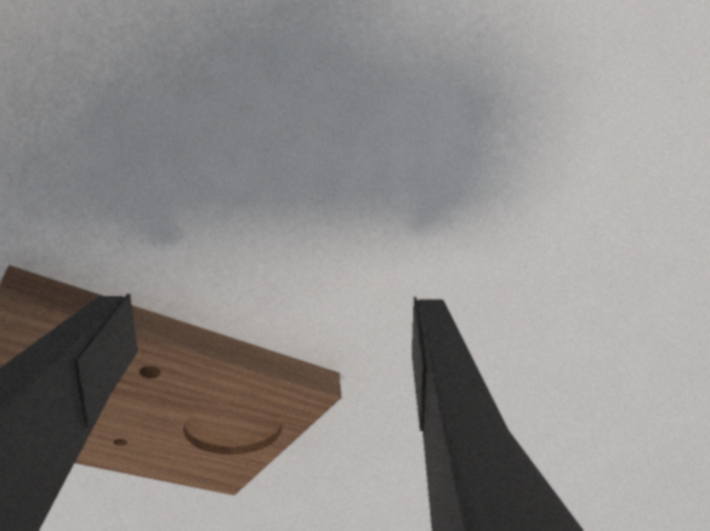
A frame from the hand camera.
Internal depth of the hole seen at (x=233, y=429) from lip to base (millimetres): 3 mm
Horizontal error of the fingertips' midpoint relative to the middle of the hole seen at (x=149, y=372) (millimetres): 71 mm
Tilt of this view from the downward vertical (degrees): 46 deg
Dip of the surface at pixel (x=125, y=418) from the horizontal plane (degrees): 0 deg
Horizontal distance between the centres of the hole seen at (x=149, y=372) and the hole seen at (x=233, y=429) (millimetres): 43 mm
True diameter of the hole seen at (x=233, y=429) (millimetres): 35 mm
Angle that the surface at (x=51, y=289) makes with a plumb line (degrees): 0 deg
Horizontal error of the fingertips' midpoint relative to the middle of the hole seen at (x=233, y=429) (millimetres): 97 mm
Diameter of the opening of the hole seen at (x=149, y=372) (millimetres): 7 mm
